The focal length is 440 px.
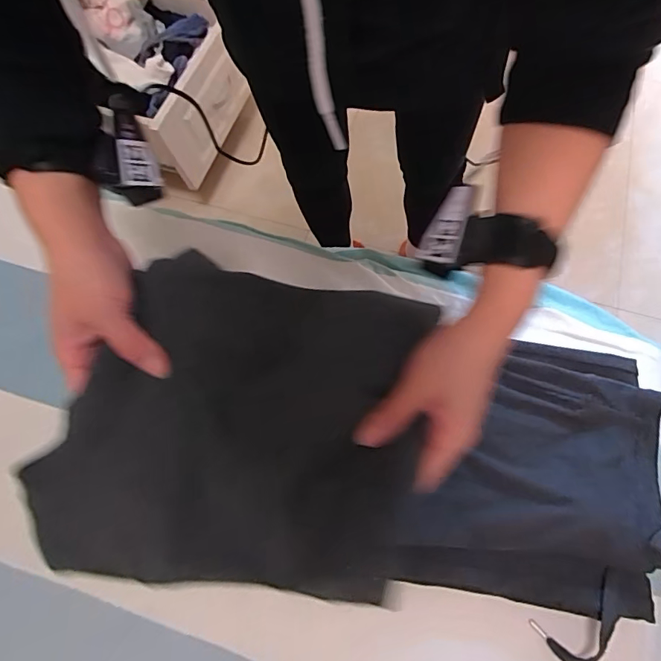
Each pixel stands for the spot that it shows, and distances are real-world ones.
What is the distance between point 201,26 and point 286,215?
0.49m

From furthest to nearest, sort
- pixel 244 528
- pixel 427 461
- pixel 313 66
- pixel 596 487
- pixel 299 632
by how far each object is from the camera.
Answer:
pixel 299 632 > pixel 596 487 > pixel 244 528 > pixel 427 461 > pixel 313 66

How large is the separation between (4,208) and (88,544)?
0.55m

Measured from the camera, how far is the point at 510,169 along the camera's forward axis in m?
0.30

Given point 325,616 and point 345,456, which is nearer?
point 345,456

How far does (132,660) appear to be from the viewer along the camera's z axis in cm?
55.0

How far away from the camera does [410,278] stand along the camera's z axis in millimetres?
600

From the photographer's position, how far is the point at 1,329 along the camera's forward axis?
1.988 feet

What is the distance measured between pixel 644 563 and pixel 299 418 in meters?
0.35

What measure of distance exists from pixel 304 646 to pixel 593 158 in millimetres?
499

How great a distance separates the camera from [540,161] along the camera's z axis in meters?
0.28

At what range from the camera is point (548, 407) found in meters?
0.46

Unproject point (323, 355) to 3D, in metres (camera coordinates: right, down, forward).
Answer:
(-0.002, 0.017, 0.361)

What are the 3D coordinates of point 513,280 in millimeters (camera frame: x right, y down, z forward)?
(126, -35, 285)

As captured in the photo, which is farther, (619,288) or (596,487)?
(619,288)

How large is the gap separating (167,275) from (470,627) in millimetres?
430

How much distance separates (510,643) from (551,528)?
0.12 metres

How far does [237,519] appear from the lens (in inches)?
13.03

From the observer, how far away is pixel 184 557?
0.32 metres

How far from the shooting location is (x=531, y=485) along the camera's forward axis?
43.2 centimetres

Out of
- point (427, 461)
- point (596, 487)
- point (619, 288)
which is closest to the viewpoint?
point (427, 461)

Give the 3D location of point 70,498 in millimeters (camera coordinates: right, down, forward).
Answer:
(-161, 103, 323)

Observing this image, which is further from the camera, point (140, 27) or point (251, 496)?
point (140, 27)
